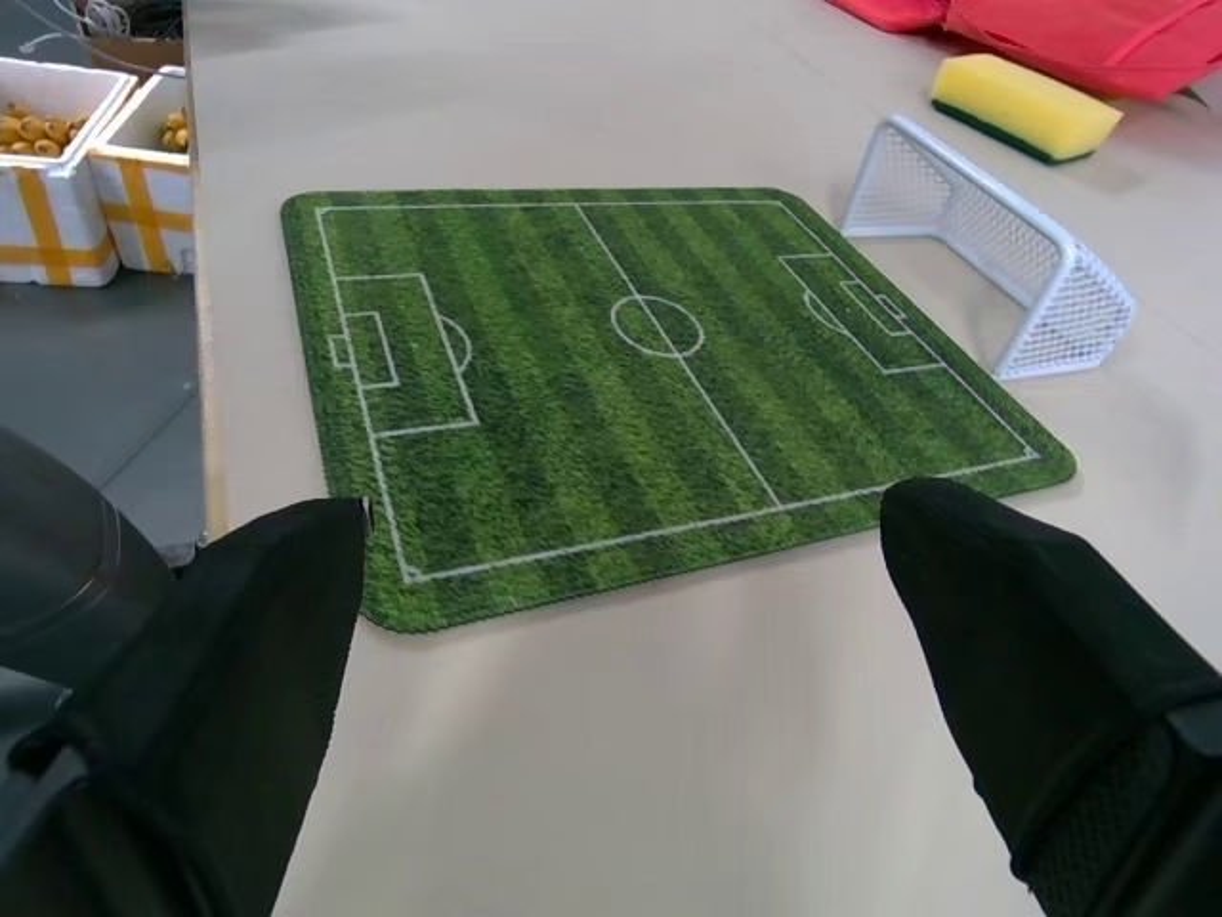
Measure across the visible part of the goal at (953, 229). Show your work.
Actual size ≈ 12.7 cm
Opposite edges: (867, 149), (1098, 365)
Size in pixels = √((1098 - 867)² + (365 - 149)²) = 316 px
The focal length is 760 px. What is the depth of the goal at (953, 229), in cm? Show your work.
Distance from the camera = focal length × actual size / size in pixels = 760 × 12.7 / 316 = 30.5 cm
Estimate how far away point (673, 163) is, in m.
0.356
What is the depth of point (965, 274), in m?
0.328
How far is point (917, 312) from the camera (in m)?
0.293
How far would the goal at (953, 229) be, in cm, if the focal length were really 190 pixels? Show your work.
Distance from the camera = focal length × actual size / size in pixels = 190 × 12.7 / 316 = 7.6 cm
